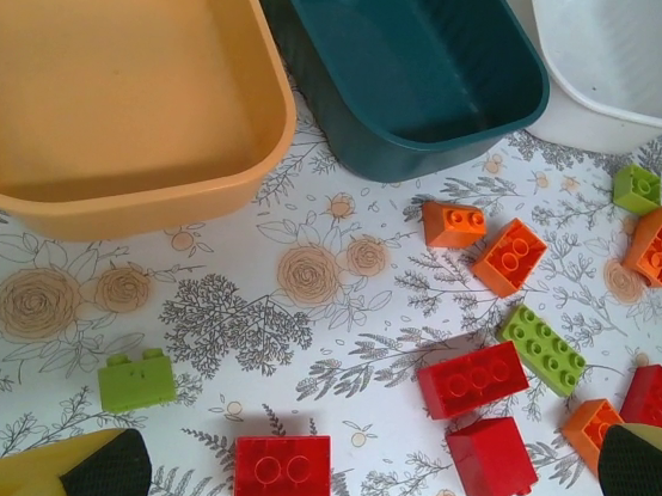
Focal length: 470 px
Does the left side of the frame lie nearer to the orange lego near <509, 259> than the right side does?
no
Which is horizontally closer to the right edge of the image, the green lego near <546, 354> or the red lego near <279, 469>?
the green lego
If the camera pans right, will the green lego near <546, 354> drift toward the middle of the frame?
yes
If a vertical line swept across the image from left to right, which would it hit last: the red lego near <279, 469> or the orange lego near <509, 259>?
the orange lego
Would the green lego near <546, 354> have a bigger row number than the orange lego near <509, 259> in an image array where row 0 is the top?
yes
